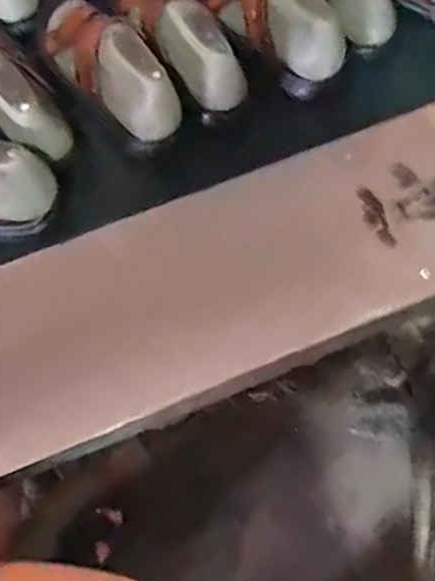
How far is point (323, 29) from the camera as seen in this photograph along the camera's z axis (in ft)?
2.53

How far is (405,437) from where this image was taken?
1.26 meters

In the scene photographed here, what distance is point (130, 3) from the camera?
86.7 cm

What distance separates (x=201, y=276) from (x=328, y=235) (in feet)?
0.65

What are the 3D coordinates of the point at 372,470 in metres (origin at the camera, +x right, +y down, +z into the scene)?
(0.297, 0.343, 1.282)

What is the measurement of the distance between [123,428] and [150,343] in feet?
1.07

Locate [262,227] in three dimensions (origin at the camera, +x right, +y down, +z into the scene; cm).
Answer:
(6.4, -8.9, 91.3)

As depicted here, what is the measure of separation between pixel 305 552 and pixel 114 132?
86.8 cm

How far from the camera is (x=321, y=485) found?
1.26 m

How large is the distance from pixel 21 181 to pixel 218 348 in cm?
45.0

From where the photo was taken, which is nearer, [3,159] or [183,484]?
[3,159]

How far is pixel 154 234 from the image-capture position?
814 millimetres

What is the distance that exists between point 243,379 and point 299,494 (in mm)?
676

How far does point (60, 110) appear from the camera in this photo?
2.343 feet

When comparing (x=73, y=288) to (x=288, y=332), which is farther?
(x=288, y=332)

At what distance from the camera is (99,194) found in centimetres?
76.4

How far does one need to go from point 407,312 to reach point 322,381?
0.59m

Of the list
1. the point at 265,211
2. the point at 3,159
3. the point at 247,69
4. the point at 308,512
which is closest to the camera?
the point at 3,159

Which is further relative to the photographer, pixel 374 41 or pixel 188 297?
pixel 188 297

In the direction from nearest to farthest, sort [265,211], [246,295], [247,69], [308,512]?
[247,69], [265,211], [246,295], [308,512]

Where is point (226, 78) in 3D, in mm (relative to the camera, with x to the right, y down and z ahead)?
(11, -254, 759)

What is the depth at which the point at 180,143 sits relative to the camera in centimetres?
79.3

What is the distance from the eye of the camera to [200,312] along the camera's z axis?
3.186 ft
